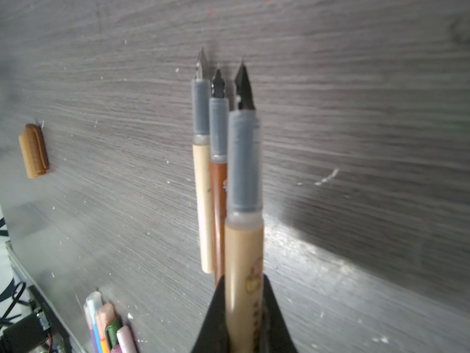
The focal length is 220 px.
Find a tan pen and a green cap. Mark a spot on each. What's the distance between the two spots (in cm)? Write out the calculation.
Tan pen: at (201, 85), depth ≈ 12.0 cm
Green cap: at (115, 325), depth ≈ 26.1 cm
Offset in the image plane ≈ 26.0 cm
Depth offset = 26.1 - 12.0 = 14.1 cm
Straight-line distance = √(offset in the image plane² + depth offset²) = √(26.0² + 14.1²) = 29.6 cm
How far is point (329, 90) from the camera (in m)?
0.09
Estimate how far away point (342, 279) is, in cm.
10.4
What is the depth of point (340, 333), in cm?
10.9
